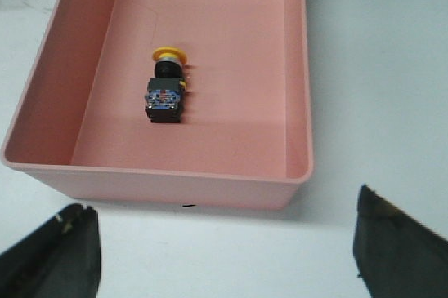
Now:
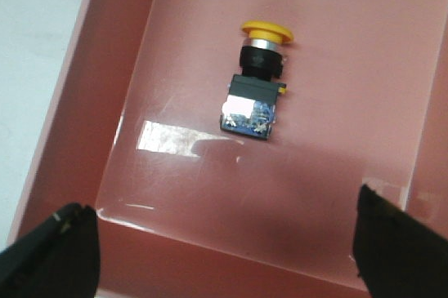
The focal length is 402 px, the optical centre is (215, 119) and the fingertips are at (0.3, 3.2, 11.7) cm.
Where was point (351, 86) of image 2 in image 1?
[232, 82]
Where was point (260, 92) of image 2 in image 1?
[168, 85]
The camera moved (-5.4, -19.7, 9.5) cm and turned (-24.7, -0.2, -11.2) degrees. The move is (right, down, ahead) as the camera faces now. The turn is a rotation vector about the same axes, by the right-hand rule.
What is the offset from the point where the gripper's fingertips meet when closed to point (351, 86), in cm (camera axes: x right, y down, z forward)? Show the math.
Same point in image 1: (232, 82)
Lens distortion: small
Without the rotation = (232, 82) rotated by (24.7, 0.2, 11.2) degrees = (263, -106)
Disparity in y = -106 - 86 = -192 px
Pixels from centre = -106 - 119 = -225 px
Depth = (focal length * move down - pixels from centre * move ahead) / disparity = (402 * (-19.7) - (-225) * 9.5) / (-192) = (-7919.4 - (-2137.5)) / (-192) = -5781.9 / (-192) = 30.1 cm
Right of the camera = (x - centre x) * depth / focal length = (351 - 215) * 30.1 / 402 = 10.2 cm
Down from the camera = (y - centre y) * depth / focal length = (86 - 119) * 30.1 / 402 = -2.5 cm
From the fingertips = (right, down, depth) - fingertips = (10.2, -2.5, 30.1) - (0.3, 3.2, 11.7) = (9.9, -5.7, 18.4) cm
If I closed now, would that point be between the fingertips? no
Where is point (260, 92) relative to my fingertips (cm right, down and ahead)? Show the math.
Same point in image 1: (168, 85)
Lens distortion: small
Without the rotation = (168, 85) rotated by (24.7, 0.2, 11.2) degrees = (190, -118)
Disparity in y = -118 - 92 = -210 px
Pixels from centre = -118 - 119 = -237 px
Depth = (focal length * move down - pixels from centre * move ahead) / disparity = (402 * (-19.7) - (-237) * 9.5) / (-210) = (-7919.4 - (-2251.5)) / (-210) = -5667.9 / (-210) = 27.0 cm
Right of the camera = (x - centre x) * depth / focal length = (260 - 215) * 27.0 / 402 = 3.0 cm
Down from the camera = (y - centre y) * depth / focal length = (92 - 119) * 27.0 / 402 = -1.8 cm
From the fingertips = (right, down, depth) - fingertips = (3.0, -1.8, 27.0) - (0.3, 3.2, 11.7) = (2.7, -5.0, 15.3) cm
If I closed now, would that point be between the fingertips? no
